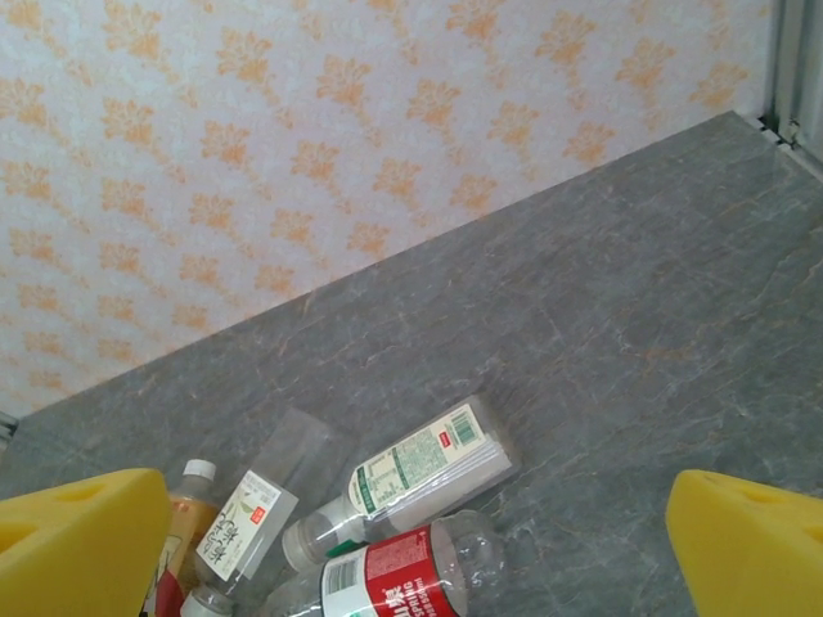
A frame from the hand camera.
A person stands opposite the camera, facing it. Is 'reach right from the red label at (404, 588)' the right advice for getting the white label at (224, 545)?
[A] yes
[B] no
A
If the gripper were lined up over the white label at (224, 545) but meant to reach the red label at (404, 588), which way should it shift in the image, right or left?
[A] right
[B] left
A
